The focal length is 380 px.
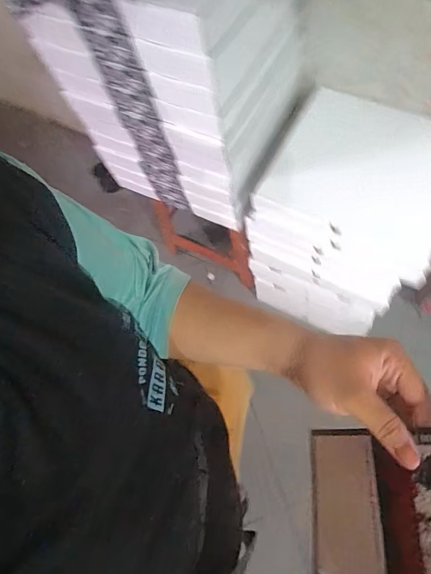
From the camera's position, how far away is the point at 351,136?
0.872 meters

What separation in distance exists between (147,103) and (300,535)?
3.699ft

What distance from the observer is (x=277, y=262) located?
94.5 centimetres

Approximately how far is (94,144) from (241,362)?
727mm

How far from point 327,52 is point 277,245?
17.34 inches

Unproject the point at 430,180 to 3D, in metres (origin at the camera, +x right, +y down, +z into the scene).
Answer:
(0.534, -0.265, 0.859)

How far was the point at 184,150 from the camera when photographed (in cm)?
69.6

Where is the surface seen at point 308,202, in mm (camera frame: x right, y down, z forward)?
(263, -240, 1010)

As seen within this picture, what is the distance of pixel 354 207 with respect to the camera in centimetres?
97.3

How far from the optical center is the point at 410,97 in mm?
732

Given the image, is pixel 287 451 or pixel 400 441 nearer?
pixel 400 441

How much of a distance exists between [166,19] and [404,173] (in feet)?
2.275

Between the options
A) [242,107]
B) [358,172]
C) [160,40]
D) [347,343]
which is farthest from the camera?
[358,172]

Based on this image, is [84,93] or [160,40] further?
[84,93]

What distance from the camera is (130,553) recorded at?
11.28 inches

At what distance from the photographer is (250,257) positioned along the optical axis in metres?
0.993

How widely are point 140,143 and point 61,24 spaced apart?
240 millimetres

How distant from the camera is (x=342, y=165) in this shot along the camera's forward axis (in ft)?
3.055

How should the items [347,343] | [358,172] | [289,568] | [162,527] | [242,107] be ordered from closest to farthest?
[347,343]
[162,527]
[242,107]
[358,172]
[289,568]

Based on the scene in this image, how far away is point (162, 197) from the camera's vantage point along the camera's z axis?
0.936 metres

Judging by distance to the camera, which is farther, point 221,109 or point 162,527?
point 221,109

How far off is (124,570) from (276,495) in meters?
0.980

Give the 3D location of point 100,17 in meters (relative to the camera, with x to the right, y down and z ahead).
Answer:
(-0.160, -0.378, 0.499)
